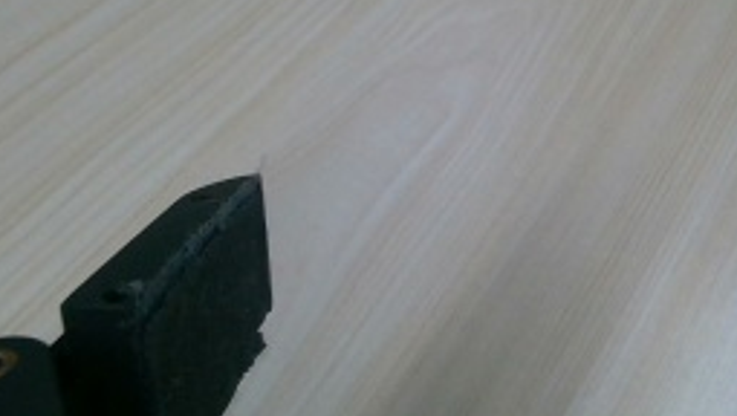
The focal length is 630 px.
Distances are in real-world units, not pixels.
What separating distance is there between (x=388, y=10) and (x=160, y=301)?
0.191 meters

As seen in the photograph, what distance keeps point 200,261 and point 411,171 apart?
0.441 ft

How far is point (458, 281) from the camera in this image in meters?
0.190

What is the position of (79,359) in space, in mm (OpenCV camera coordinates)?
(-29, 15, 69)

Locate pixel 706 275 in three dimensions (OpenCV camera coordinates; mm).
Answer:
(105, 21, 184)

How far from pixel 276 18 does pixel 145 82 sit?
5.2 centimetres

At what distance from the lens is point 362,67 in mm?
227

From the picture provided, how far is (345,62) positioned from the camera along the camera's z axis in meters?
0.228

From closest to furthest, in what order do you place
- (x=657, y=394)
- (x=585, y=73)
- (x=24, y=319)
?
(x=657, y=394) → (x=24, y=319) → (x=585, y=73)

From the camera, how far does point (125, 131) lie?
0.222 metres

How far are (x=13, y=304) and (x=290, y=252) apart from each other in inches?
3.15

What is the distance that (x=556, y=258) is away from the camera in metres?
0.190

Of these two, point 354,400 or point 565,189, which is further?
point 565,189

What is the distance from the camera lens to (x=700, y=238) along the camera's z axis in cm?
18.9

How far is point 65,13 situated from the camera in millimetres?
247

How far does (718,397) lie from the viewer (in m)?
0.169

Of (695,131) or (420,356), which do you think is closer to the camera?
(420,356)

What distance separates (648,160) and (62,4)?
0.735ft

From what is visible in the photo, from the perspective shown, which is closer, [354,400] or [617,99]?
[354,400]

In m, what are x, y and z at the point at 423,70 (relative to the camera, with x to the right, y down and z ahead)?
(0.020, -0.050, 0.225)

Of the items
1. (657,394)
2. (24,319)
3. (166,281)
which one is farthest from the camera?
(24,319)

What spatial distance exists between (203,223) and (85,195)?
14.8cm

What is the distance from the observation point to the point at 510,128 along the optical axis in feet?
0.694
